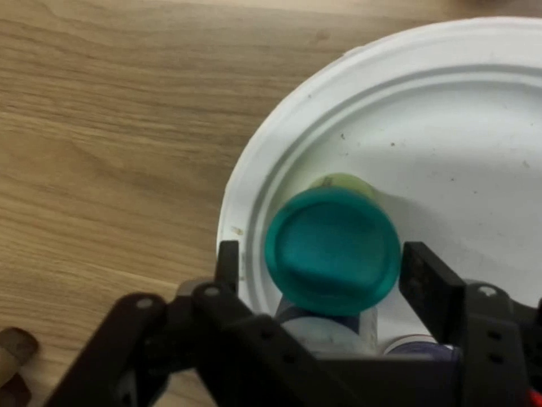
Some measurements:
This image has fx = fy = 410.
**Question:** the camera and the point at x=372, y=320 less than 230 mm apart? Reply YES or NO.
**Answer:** YES

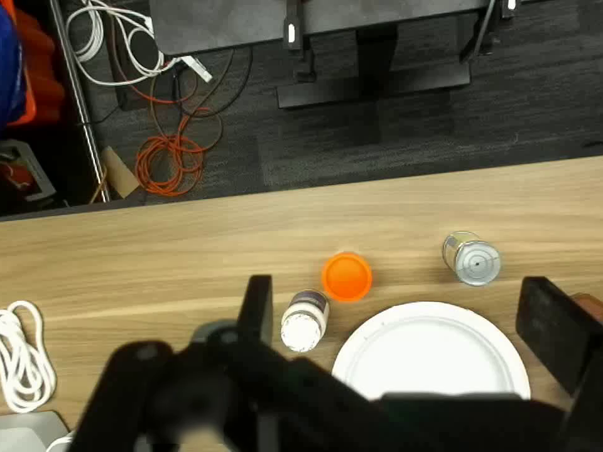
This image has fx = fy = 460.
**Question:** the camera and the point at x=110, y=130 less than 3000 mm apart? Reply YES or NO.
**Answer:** YES

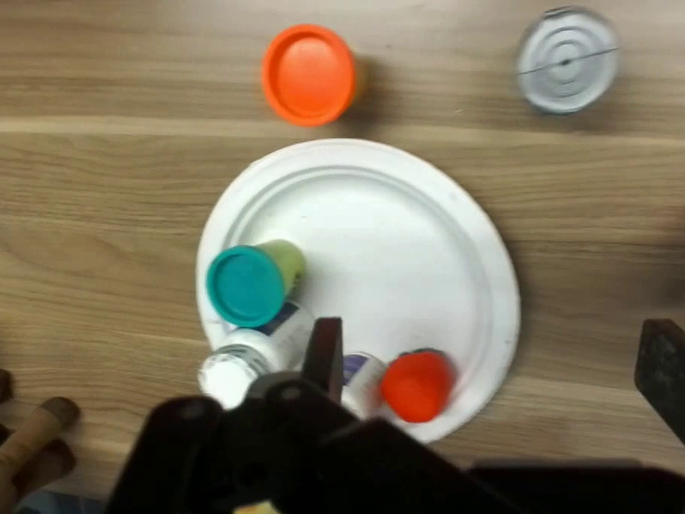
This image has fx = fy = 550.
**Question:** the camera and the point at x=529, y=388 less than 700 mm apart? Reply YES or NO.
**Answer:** YES

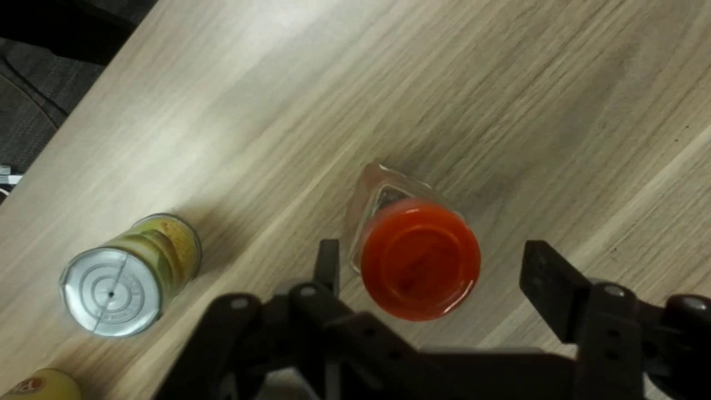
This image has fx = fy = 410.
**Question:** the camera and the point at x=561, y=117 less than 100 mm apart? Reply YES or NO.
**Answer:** NO

